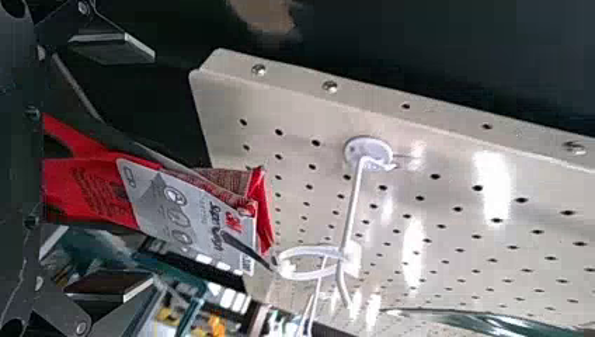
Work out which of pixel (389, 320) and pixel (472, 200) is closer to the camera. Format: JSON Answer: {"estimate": "pixel (472, 200)"}
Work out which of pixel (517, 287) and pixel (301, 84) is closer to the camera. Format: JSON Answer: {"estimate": "pixel (301, 84)"}
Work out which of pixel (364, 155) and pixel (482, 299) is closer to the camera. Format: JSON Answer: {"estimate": "pixel (364, 155)"}
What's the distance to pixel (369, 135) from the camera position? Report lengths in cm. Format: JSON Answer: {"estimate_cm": 20.2}
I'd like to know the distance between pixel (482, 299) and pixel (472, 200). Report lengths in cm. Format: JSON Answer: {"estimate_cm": 18.8}
